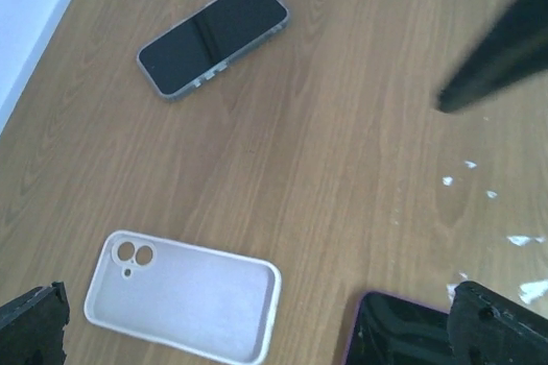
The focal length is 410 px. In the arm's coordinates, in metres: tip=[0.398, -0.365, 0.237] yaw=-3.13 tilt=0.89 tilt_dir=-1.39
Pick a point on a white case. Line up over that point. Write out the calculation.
White case: at (204, 301)
Going straight down, the gripper lands at: (320, 334)
Gap right in the image ≈ -0.086 m
Gap up in the image ≈ 0.024 m
Image right, in the arm's axes = (cos(yaw), sin(yaw)) = (cos(-3.13), sin(-3.13)) = (-1.000, -0.012)
Image up, in the arm's axes = (-sin(yaw), cos(yaw)) = (0.012, -1.000)
Move = gap right × image right + gap up × image up = -0.086 × (-1.000, -0.012) + 0.024 × (0.012, -1.000) = (0.086, -0.023) m
Target = tip + move = (0.398, -0.365) + (0.086, -0.023) = (0.484, -0.388) m
Length of the move = √(0.086² + (-0.023)²) = 0.089 m
Lined up already (within 0.02 m)? 0.089 ≥ 0.02, so no
